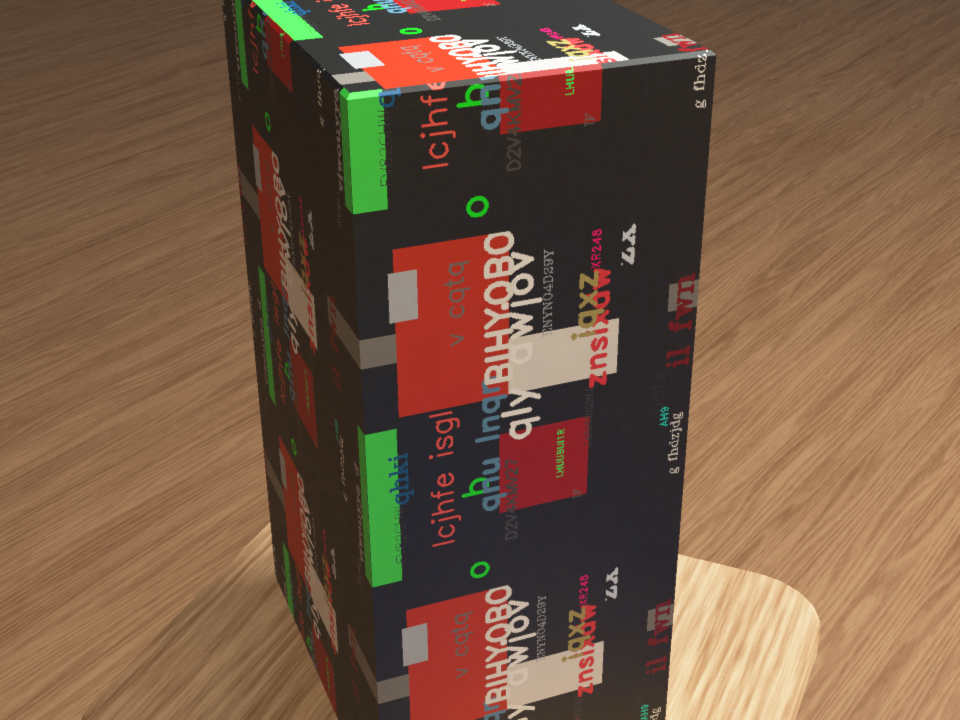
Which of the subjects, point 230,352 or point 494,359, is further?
point 230,352

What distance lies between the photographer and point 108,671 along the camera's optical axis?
668mm

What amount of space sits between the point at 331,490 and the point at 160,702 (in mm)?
83

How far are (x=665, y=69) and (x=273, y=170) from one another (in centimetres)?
8.4

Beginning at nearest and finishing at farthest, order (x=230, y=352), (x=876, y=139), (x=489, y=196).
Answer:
(x=489, y=196) → (x=230, y=352) → (x=876, y=139)

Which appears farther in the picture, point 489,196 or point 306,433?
point 306,433

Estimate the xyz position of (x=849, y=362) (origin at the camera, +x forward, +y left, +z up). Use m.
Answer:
(0.942, -0.252, -0.002)

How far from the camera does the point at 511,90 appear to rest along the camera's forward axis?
224 mm

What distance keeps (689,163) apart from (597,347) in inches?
1.46

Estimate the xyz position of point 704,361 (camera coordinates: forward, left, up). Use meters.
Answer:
(0.945, -0.154, -0.001)

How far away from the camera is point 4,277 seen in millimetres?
1072

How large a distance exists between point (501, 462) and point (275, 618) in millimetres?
118

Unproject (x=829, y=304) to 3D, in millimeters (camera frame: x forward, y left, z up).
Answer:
(1022, -259, 41)

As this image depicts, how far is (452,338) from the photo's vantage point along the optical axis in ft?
0.79

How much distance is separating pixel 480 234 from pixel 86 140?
1204mm

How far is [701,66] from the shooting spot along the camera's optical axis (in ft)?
0.77

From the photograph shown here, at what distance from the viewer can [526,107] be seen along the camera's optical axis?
0.742 ft

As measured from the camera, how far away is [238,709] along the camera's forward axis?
32.0 centimetres

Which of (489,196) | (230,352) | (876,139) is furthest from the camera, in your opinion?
(876,139)

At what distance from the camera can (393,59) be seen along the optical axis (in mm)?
231

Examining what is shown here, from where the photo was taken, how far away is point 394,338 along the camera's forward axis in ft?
0.78

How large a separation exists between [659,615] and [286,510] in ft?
0.31

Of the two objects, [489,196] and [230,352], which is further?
[230,352]
